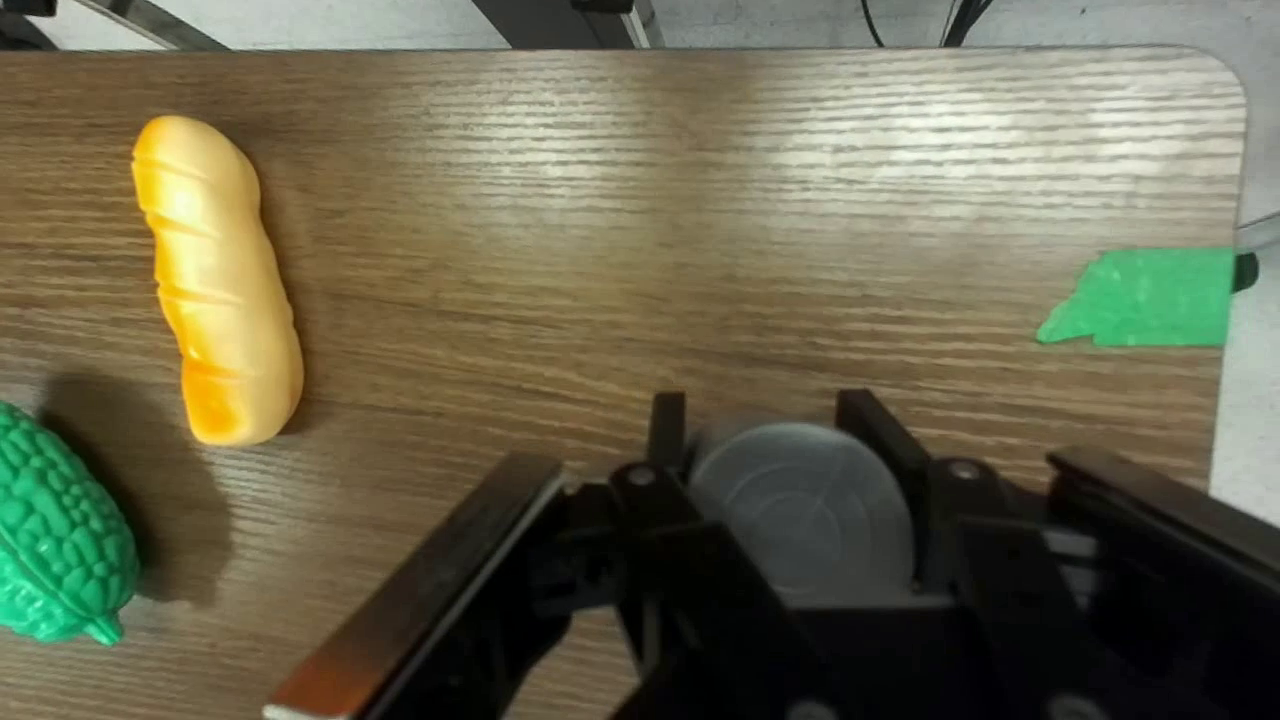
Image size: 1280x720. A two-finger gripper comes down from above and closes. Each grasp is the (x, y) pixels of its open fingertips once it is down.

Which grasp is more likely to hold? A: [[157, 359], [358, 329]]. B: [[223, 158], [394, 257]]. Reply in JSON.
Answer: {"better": "A", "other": "finger_hits_object"}

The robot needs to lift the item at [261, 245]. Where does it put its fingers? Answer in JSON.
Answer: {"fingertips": [[140, 321], [338, 236]]}

